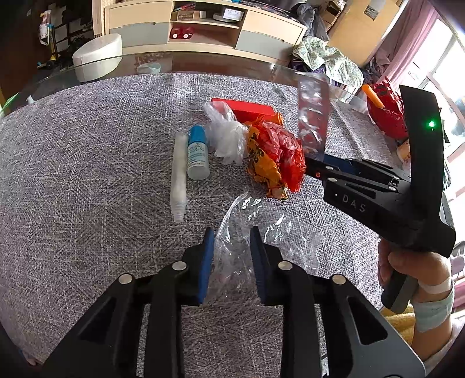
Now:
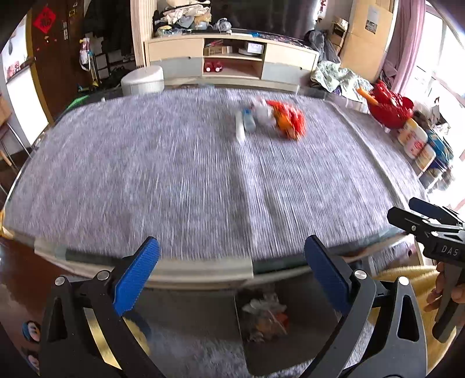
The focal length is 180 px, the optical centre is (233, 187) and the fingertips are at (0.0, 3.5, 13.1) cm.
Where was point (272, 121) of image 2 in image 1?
[243, 160]
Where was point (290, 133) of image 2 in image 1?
[275, 190]
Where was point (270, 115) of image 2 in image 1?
[239, 150]
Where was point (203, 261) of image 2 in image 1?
out of view
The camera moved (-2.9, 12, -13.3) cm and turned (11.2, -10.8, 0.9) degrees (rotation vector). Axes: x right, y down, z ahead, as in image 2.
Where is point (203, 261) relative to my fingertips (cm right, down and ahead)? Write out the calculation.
Same point in image 1: out of view, so can't triangulate
Estimated depth ≈ 16.2 cm
Right of the camera ≈ -2.9 cm
Down from the camera ≈ 7.2 cm
Offset = (right, down, depth) - fingertips = (-2.9, 7.2, 16.2) - (0.0, 3.5, 13.1) = (-2.9, 3.7, 3.1) cm
Between the fingers? no
